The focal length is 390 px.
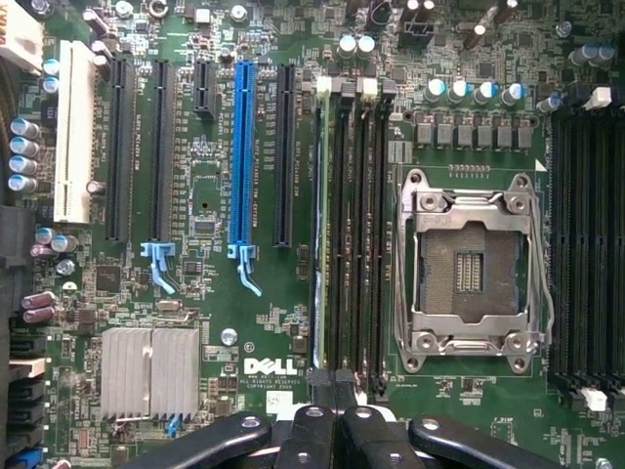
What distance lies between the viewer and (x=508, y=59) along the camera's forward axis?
204mm

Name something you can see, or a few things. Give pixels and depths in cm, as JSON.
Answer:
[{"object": "CPU socket", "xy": [470, 258], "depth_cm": 19.9}, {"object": "ram", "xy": [321, 244], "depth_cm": 19.2}]

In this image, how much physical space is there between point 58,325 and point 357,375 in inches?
6.07

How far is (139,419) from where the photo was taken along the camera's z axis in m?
0.194

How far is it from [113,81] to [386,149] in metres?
0.140

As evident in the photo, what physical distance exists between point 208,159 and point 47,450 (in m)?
0.168

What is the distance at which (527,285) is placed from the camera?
19.7 cm

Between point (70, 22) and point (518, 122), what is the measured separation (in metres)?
0.240

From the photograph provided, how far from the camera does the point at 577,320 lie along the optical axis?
19.8 cm

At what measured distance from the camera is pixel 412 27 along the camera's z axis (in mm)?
193

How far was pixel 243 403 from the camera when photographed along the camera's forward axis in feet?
0.643

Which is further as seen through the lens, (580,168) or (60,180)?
(580,168)

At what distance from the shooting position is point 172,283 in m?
0.196

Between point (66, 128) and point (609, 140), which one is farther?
point (609, 140)

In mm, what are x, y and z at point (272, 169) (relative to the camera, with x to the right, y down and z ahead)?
(-20, -36, 199)

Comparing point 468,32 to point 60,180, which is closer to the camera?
point 60,180

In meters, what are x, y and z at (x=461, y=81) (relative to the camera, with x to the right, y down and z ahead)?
(0.077, -0.081, 0.195)

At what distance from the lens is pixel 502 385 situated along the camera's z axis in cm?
20.0
